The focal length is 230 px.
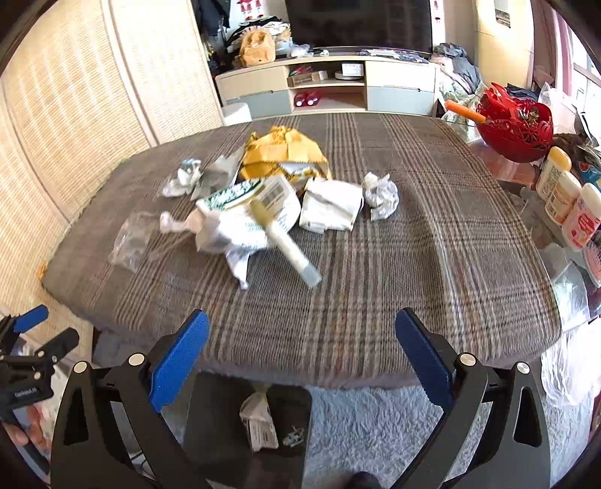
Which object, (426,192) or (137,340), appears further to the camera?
(426,192)

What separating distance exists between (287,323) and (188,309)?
105mm

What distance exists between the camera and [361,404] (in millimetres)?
424

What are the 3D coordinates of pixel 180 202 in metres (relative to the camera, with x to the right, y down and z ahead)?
(-0.191, -0.072, 0.332)

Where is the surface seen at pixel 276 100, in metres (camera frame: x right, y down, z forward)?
(-0.158, -0.976, 1.317)

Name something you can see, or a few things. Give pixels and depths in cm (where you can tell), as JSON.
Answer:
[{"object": "black bin", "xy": [210, 413], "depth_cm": 26.6}, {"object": "bottles", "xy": [564, 203]}, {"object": "crumpled white wad", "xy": [381, 196], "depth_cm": 23.7}, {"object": "yellow wrapper", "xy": [285, 150], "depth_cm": 23.7}, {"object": "clear plastic bag", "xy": [131, 240]}, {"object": "table", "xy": [413, 301], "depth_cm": 18.1}]

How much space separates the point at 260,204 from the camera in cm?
21.9

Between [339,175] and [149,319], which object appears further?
[339,175]

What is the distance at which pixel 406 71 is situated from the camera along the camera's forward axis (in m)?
0.983

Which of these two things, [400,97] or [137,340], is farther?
[400,97]

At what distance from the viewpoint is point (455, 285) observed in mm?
181

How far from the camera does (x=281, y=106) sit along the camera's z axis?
1.352 metres

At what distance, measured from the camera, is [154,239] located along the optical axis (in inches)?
11.30

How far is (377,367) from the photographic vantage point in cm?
15.4

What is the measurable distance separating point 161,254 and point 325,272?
21.1 centimetres

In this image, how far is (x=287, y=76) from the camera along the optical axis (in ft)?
3.910

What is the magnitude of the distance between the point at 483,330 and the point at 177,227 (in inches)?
13.13

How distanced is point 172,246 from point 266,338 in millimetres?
180
